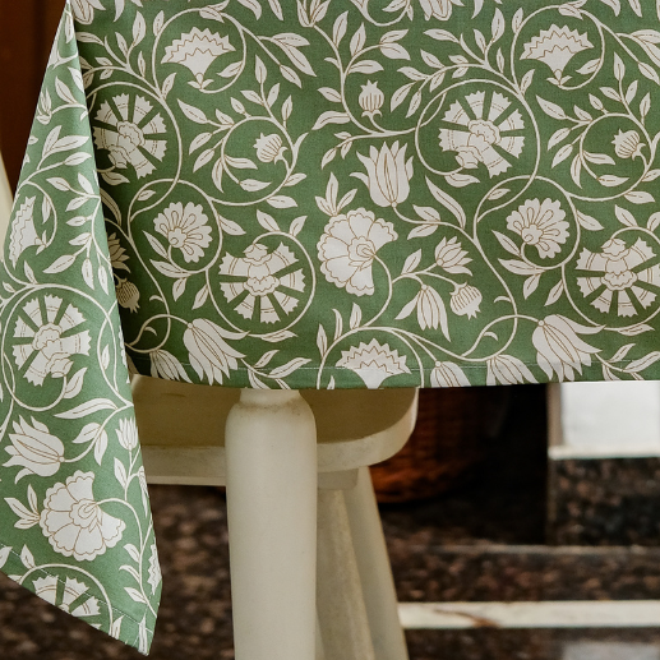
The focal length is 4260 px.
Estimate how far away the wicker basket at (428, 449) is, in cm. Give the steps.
Edge pixels: (371, 467), (473, 467)
Physical span ≈ 9.6 cm
Span in pixels = 473 − 371 = 102 px
Distance = focal length × physical span / span in pixels = 4260 × 9.6 / 102 = 400.9 cm
